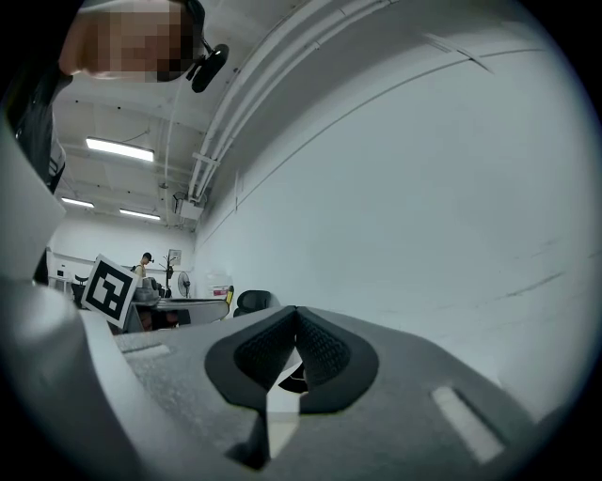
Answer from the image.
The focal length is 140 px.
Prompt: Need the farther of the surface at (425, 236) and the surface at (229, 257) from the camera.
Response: the surface at (229, 257)

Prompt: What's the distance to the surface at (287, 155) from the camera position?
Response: 1.08 metres

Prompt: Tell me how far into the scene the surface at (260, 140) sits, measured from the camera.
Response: 1.56 metres

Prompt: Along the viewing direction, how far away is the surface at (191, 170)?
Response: 2.45 metres

